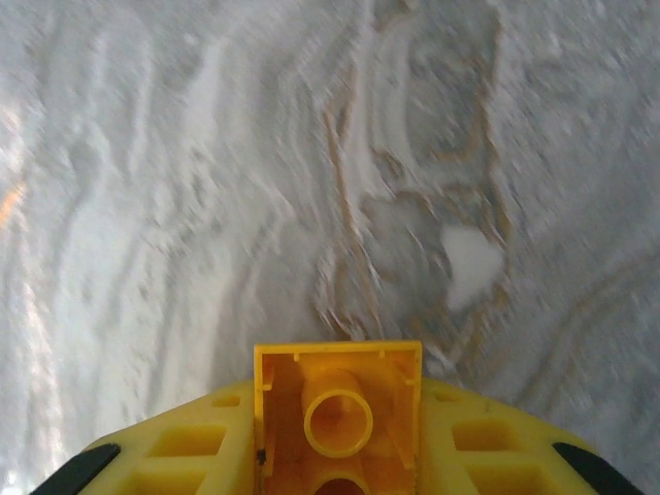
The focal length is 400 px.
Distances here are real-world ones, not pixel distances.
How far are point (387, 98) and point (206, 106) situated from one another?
0.04m

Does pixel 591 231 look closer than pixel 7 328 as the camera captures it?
No

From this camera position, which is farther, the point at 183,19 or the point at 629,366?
the point at 629,366

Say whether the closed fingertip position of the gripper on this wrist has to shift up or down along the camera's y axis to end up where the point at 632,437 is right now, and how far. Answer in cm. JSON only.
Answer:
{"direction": "down", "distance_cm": 2.1}

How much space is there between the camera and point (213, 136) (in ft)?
0.31

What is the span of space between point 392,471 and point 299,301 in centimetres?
4.2

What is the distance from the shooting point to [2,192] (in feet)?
0.29

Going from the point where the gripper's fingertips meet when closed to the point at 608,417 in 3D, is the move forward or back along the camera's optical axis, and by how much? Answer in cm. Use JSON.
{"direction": "forward", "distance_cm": 2.3}

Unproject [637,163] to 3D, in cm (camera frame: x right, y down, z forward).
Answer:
(8.9, -2.5, 11.6)

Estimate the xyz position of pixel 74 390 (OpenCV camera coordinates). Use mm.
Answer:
(-59, 33, 91)

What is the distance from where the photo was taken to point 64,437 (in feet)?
0.30

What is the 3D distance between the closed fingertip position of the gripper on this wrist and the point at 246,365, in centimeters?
2.3

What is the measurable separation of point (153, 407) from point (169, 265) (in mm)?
34

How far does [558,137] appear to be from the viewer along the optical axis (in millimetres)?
112

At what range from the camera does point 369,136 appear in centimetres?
10.2

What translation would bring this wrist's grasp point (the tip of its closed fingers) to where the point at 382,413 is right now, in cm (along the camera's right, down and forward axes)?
(1.0, 0.0, -0.7)

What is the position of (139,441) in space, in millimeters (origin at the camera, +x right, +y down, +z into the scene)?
(-32, 32, 66)

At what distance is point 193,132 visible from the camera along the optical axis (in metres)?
0.10

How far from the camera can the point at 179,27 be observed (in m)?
0.09

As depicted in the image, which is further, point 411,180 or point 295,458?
point 411,180

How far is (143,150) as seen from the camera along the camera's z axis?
9.3 centimetres

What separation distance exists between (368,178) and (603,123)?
0.236ft

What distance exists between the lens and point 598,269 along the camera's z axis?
0.12 meters

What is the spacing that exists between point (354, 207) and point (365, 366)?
0.04 metres

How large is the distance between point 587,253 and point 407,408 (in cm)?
7.3
